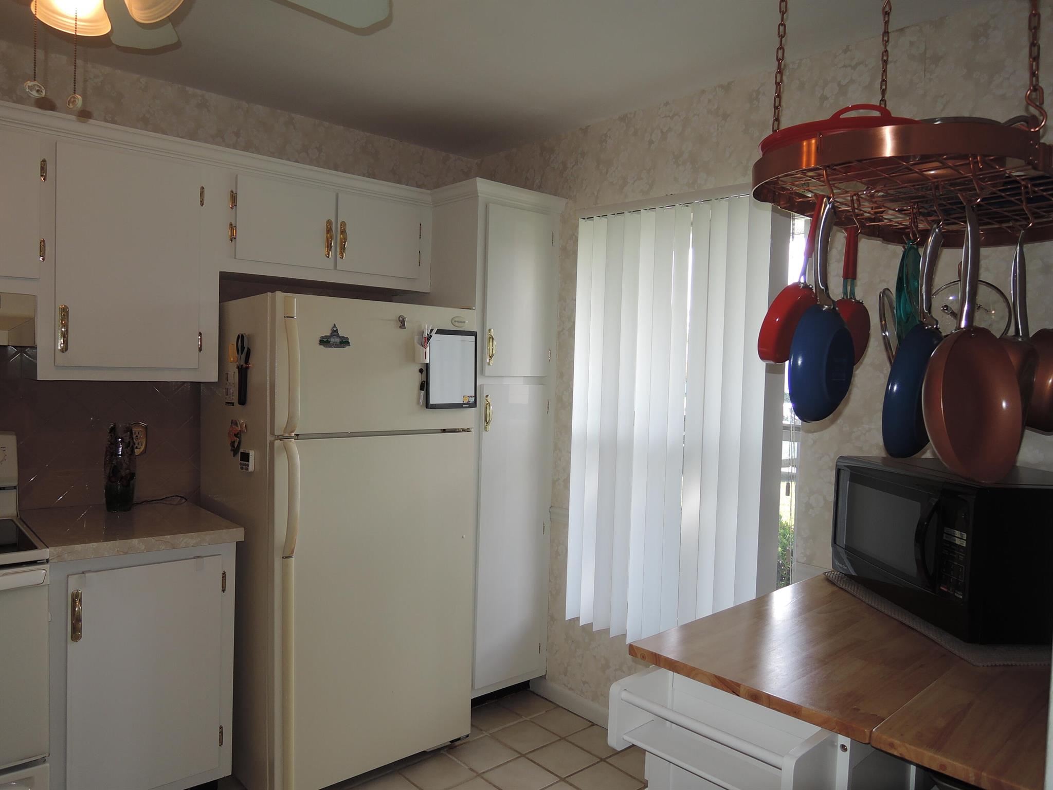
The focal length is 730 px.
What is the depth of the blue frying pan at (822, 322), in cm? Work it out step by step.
Endpoints: (832, 201), (804, 423)
Actual size ≈ 36.0 cm
Size in pixels = √((832 − 804)² + (423 − 201)²) = 224 px
Depth = focal length × actual size / size in pixels = 730 × 36.0 / 224 = 117.3 cm
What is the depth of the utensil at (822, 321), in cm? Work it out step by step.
Endpoints: (829, 199), (812, 423)
Actual size ≈ 36.3 cm
Size in pixels = √((829 − 812)² + (423 − 199)²) = 225 px
Depth = focal length × actual size / size in pixels = 730 × 36.3 / 225 = 117.8 cm
